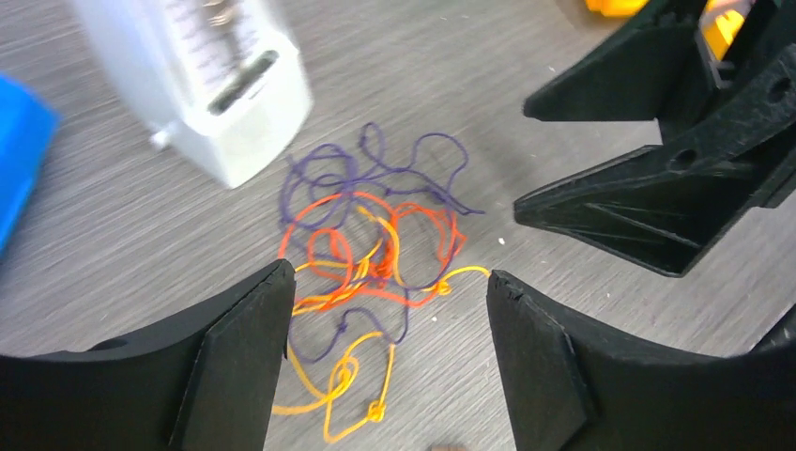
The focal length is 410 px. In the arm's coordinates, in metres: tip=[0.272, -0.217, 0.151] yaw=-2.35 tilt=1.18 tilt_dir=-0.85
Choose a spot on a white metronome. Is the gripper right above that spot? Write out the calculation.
White metronome: pixel (200, 58)
Where the gripper would land: (355, 311)
Offset right in the picture ≈ -0.091 m
Offset up in the picture ≈ 0.113 m
Picture right, in the arm's axes = (cos(yaw), sin(yaw)) = (cos(-2.35), sin(-2.35)) = (-0.703, -0.711)
Picture up, in the arm's axes = (-sin(yaw), cos(yaw)) = (0.711, -0.703)
Move = offset right · picture right + offset up · picture up = -0.091 · (-0.703, -0.711) + 0.113 · (0.711, -0.703) = (0.144, -0.015) m
Goal = tip + move = (0.272, -0.217) + (0.144, -0.015) = (0.416, -0.232) m
Length of the move = √(0.144² + (-0.015)²) = 0.145 m
Lined up (within 0.02 m)? 0.145 ≥ 0.02, so no
